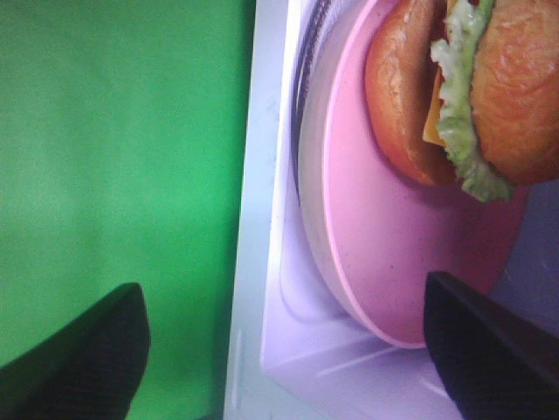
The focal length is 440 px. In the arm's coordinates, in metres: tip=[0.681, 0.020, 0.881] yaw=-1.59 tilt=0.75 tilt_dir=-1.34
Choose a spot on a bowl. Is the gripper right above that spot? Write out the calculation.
Bowl: pixel (394, 235)
Where the gripper would land: (105, 224)
Gap right in the image ≈ 0.148 m
Gap up in the image ≈ -0.021 m
Image right, in the arm's axes = (cos(yaw), sin(yaw)) = (cos(-1.59), sin(-1.59)) = (-0.019, -1.000)
Image up, in the arm's axes = (-sin(yaw), cos(yaw)) = (1.000, -0.019)
Move = gap right · image right + gap up · image up = 0.148 · (-0.019, -1.000) + (-0.021) · (1.000, -0.019) = (-0.024, -0.148) m
New position = tip + move = (0.681, 0.020) + (-0.024, -0.148) = (0.657, -0.128) m
Length of the move = √((-0.024)² + (-0.148)²) = 0.150 m
Lined up (within 0.02 m)? 0.150 ≥ 0.02, so no
